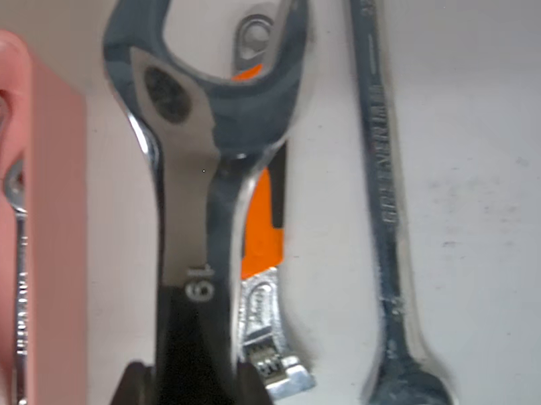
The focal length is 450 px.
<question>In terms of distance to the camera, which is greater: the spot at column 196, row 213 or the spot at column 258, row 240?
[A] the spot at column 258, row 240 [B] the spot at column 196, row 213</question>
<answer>A</answer>
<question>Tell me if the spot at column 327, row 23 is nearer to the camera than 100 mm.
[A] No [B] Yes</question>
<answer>A</answer>
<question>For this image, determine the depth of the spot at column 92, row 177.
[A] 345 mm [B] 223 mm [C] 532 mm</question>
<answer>B</answer>
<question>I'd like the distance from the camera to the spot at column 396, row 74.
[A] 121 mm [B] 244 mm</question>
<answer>B</answer>
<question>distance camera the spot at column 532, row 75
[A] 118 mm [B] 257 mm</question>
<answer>B</answer>
